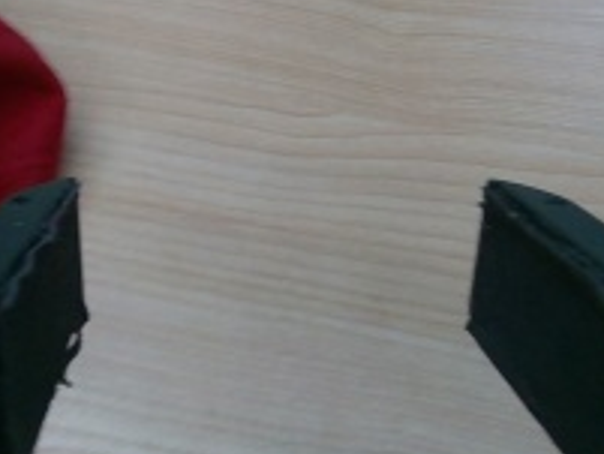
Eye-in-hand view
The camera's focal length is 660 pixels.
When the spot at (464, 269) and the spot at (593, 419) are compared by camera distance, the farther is the spot at (464, 269).
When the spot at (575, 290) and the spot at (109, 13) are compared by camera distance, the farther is the spot at (109, 13).
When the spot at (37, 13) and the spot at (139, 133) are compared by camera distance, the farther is the spot at (37, 13).
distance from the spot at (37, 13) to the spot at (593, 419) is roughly 24.8 centimeters
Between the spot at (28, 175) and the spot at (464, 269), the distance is 12.9 centimeters.
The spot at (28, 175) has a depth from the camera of 18.9 centimeters.
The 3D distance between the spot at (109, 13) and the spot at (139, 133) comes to 7.1 centimeters.
